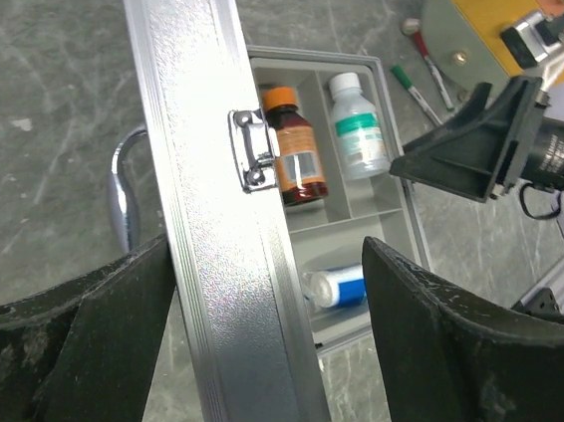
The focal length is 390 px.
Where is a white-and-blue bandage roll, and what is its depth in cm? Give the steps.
Location: (334, 287)
Edges: (333, 268), (340, 307)
Size in pixels = sqrt((340 - 333)^2 + (307 - 268)^2) = 40 px
True size: about 3.3 cm
Depth = focal length * true size / size in pixels = 390 * 3.3 / 40 = 32.2 cm
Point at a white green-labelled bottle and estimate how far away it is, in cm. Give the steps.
Location: (354, 117)
Edges: (342, 73), (368, 176)
Size in pixels = sqrt((368 - 342)^2 + (176 - 73)^2) = 106 px
True size: about 10.4 cm
Depth = focal length * true size / size in pixels = 390 * 10.4 / 106 = 38.3 cm
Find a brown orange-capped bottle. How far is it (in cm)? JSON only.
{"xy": [299, 167], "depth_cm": 31.5}
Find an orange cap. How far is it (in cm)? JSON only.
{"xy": [279, 96], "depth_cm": 33.7}
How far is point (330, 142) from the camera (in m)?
0.362
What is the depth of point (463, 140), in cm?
31.7
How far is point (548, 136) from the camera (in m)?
0.317
